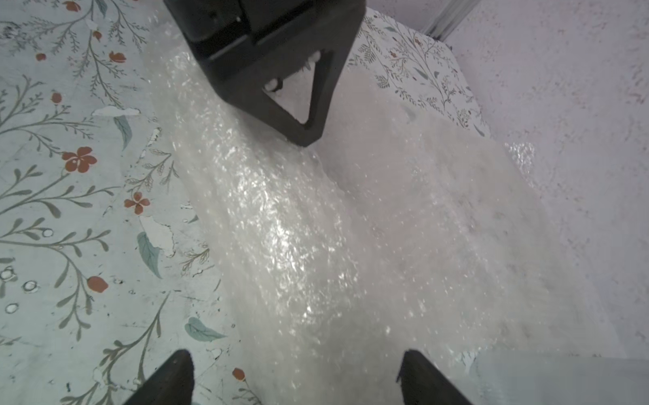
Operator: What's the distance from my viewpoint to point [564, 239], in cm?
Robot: approx. 45.3 cm
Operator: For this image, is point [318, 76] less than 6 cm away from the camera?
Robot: nope
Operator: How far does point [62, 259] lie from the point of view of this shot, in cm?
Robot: approx. 14.4 cm
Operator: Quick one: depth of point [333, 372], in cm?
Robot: approx. 13.2 cm
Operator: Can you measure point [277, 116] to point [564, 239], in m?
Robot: approx. 0.511 m
